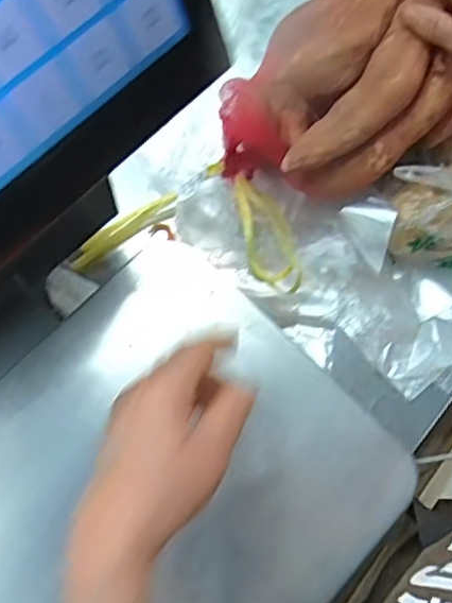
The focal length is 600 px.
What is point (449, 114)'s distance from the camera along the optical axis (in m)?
0.526

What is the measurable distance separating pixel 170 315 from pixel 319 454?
0.165 metres

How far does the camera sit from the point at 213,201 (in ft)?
1.923

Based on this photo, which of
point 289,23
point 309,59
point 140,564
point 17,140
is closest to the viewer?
point 17,140

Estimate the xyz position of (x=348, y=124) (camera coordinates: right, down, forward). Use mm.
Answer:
(99, -143, 490)

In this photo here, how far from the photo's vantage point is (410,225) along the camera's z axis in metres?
0.525

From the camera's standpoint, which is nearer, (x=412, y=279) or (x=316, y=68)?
(x=316, y=68)

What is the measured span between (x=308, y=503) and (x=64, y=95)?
0.373 m

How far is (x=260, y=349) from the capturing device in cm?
49.6

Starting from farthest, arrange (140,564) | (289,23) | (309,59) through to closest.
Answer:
(289,23) → (309,59) → (140,564)

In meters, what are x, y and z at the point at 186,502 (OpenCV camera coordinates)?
(-0.020, 0.100, 0.301)

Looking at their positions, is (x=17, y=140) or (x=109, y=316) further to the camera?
(x=109, y=316)

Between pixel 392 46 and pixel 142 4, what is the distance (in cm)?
34.8

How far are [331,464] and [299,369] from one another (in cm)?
7.7

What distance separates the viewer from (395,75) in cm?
48.2

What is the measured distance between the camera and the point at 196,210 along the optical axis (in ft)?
1.912

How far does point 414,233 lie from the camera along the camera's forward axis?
525 millimetres

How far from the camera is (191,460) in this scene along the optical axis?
30.5 centimetres

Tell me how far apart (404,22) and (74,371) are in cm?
39.4

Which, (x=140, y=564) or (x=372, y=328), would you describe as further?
(x=372, y=328)

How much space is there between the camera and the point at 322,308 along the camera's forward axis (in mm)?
583

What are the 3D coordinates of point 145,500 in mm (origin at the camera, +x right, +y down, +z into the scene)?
(-39, 97, 297)

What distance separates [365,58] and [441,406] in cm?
31.7
